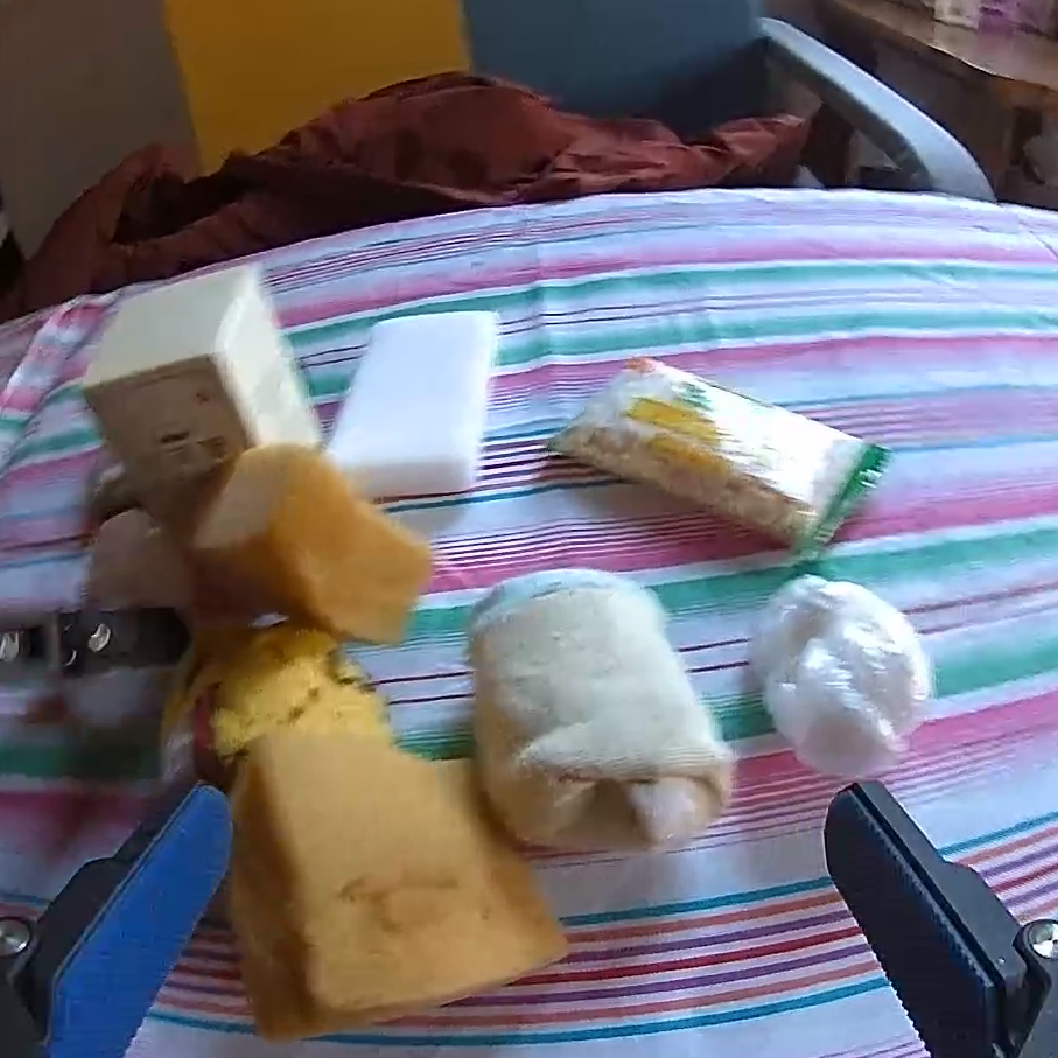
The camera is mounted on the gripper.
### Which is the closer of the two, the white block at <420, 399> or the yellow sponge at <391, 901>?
The yellow sponge

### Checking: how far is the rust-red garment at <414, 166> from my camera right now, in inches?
18.1 inches

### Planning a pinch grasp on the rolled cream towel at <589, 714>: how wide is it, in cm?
5.7 centimetres

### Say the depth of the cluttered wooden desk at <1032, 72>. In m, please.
0.535 metres

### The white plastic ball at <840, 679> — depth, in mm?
167 millimetres

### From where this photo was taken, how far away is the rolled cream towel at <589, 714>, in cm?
16.1 centimetres

